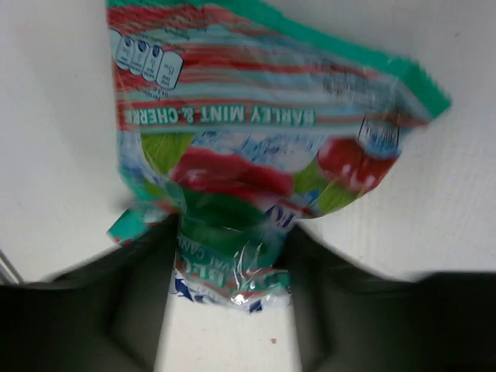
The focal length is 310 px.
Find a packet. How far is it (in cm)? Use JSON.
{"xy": [260, 122], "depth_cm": 11.0}
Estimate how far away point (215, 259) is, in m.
0.120
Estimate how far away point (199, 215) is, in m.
0.118
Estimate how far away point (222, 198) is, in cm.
11.7
